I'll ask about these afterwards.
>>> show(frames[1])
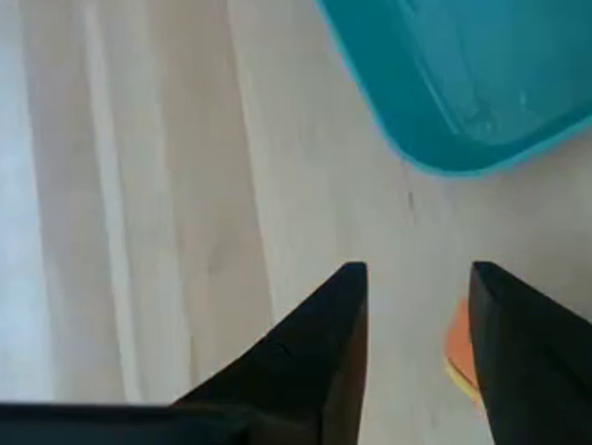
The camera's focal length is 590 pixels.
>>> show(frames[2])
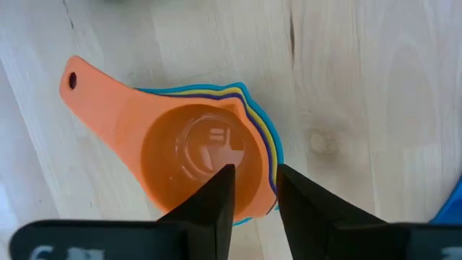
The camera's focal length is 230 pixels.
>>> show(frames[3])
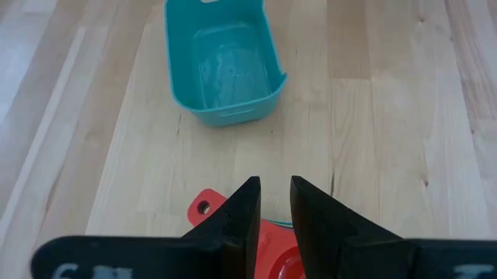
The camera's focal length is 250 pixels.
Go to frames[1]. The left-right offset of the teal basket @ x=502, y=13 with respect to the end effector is 4.7 cm to the right.
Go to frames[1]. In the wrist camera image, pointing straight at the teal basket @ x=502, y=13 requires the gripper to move up.
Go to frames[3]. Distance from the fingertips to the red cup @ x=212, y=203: 9.3 cm.
